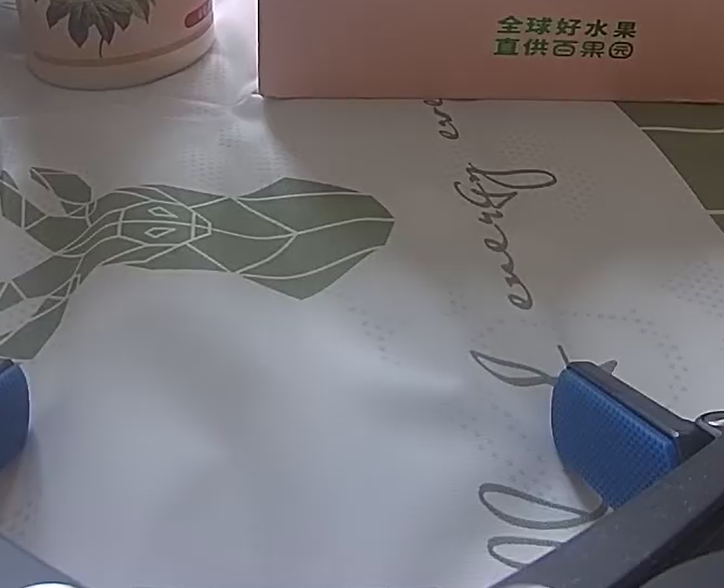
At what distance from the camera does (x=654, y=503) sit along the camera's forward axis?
0.074m

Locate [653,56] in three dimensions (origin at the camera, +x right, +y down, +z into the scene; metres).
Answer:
(0.099, -0.076, 0.249)

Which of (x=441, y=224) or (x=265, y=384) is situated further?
(x=441, y=224)

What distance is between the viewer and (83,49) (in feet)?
0.821

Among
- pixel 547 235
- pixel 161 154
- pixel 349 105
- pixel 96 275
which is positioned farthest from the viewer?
pixel 349 105

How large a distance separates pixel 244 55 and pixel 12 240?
0.408ft

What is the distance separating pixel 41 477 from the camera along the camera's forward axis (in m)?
0.136

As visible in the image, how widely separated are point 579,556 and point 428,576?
6.6cm

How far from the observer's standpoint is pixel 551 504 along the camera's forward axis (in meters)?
0.140

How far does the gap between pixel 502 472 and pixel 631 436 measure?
43mm

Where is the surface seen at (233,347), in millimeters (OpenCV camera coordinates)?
(-26, 11, 165)

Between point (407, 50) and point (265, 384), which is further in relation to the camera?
point (407, 50)

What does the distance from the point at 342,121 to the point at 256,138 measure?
2.8 cm

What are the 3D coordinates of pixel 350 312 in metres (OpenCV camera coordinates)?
(-0.003, 0.004, 0.175)

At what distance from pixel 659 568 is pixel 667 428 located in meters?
0.035

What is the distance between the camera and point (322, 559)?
12.9 centimetres

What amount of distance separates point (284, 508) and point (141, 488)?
25 millimetres

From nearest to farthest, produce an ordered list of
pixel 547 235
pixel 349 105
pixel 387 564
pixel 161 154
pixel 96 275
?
1. pixel 387 564
2. pixel 96 275
3. pixel 547 235
4. pixel 161 154
5. pixel 349 105

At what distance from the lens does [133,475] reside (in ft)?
0.455

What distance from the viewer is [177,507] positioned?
0.134 m

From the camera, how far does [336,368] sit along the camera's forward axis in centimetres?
16.2

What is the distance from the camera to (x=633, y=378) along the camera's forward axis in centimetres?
16.3

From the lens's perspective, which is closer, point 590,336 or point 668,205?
point 590,336
